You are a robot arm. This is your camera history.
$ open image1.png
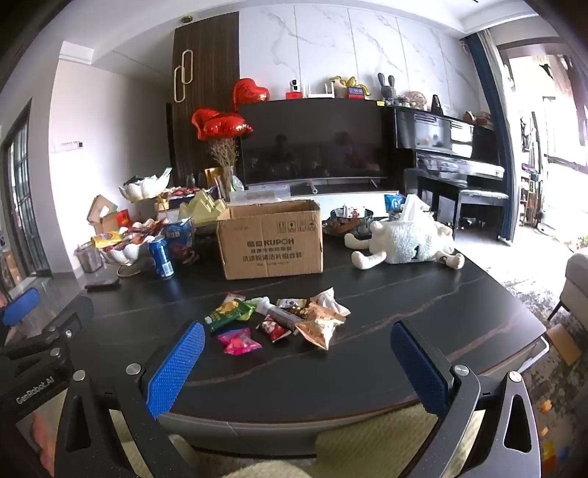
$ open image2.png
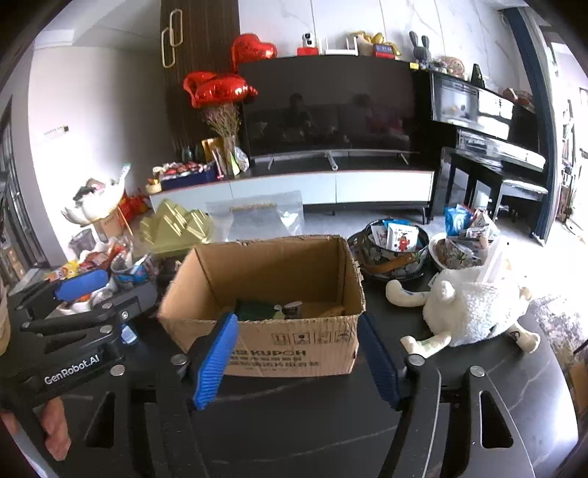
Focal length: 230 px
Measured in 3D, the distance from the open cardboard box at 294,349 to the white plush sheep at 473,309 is 0.268 m.
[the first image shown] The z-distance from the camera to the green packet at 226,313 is 0.398 m.
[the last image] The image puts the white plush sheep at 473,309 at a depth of 0.254 m.
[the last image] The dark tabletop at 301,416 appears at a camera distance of 0.249 m.
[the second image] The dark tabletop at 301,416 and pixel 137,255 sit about 0.468 m from each other.
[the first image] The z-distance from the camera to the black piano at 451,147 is 1.590 m.
